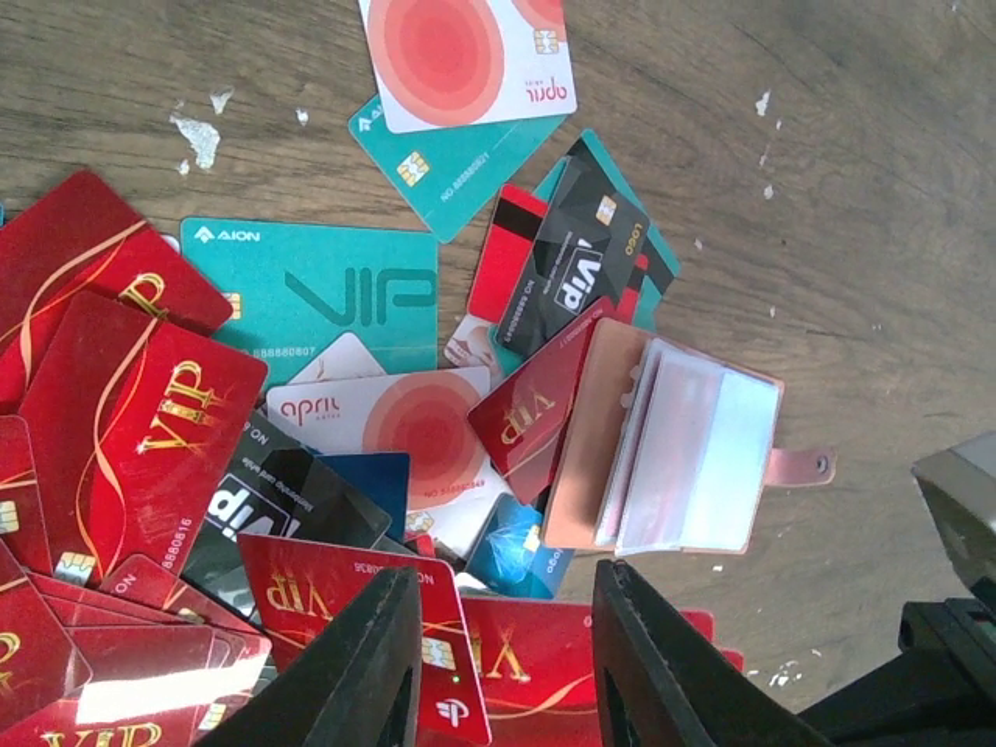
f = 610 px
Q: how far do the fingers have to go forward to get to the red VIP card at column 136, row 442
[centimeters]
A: 7.7 cm
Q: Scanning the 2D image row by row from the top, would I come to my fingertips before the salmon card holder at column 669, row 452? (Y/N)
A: N
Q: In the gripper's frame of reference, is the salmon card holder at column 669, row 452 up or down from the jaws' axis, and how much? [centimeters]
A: down by 7.9 cm
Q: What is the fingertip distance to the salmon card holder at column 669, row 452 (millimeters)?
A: 203 mm
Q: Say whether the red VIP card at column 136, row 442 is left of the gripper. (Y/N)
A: Y
